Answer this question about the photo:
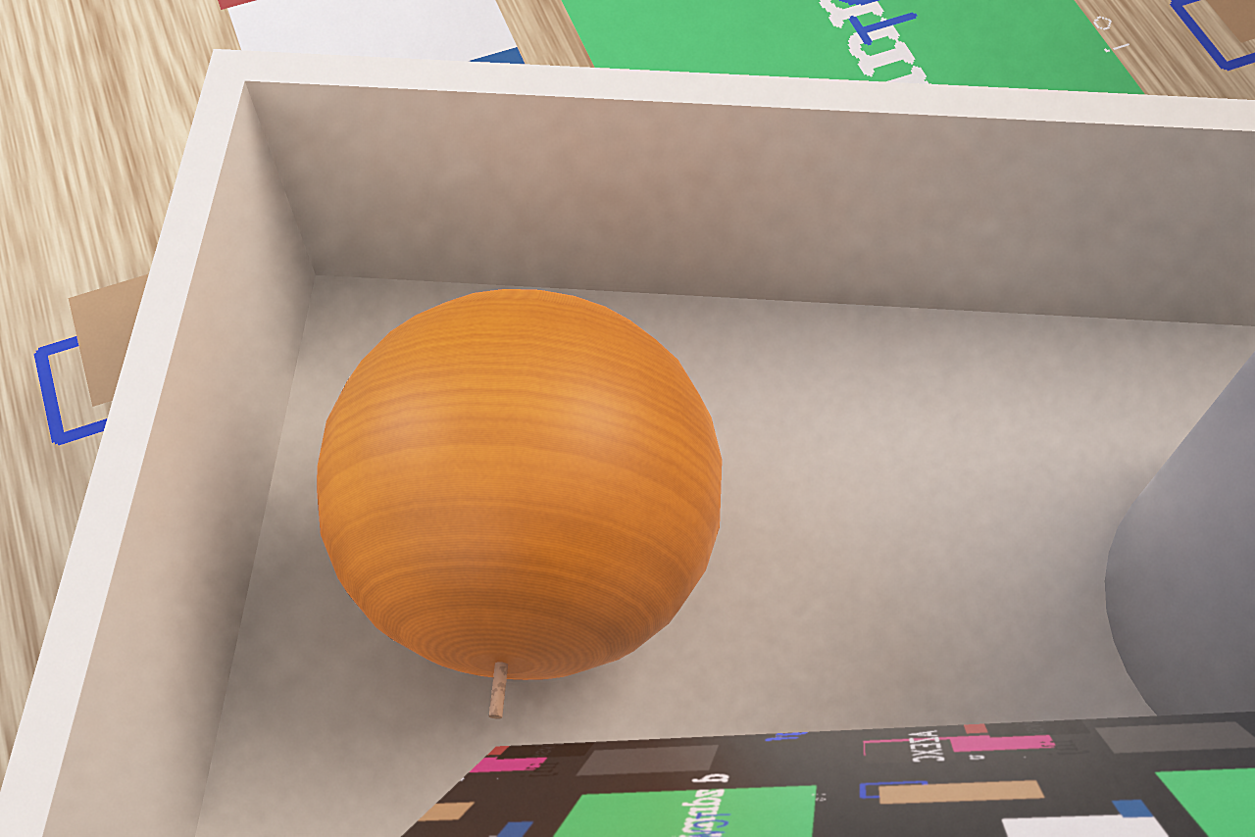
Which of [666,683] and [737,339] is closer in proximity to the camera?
[666,683]

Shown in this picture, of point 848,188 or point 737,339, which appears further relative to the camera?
point 737,339

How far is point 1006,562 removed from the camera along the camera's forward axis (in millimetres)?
305

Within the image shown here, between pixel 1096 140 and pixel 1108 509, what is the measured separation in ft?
0.29

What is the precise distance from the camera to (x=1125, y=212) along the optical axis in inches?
11.75

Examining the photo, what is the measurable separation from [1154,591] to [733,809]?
14.3cm

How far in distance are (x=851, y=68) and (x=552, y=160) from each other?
125mm

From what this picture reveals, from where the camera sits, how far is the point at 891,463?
31.7 cm

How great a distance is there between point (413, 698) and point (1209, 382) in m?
0.21

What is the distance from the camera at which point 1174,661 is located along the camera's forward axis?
0.27 m

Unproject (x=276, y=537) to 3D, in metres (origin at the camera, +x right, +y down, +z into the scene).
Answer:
(-0.082, 0.028, 0.308)

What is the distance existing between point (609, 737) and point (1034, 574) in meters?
0.10

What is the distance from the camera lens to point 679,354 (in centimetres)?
33.1

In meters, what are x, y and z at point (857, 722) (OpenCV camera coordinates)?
(0.050, 0.066, 0.287)

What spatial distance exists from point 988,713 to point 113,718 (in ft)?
0.58

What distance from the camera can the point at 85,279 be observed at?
34.6cm

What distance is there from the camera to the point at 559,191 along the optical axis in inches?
12.03

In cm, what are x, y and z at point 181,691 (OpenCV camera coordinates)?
(-8.9, 5.4, 26.3)

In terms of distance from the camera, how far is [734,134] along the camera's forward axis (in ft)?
0.93

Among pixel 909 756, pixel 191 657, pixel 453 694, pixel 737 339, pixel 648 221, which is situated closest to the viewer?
pixel 909 756

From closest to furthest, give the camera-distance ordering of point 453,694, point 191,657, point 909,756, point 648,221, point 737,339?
point 909,756 → point 191,657 → point 453,694 → point 648,221 → point 737,339

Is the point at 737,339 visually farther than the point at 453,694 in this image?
Yes

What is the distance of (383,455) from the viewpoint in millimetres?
236
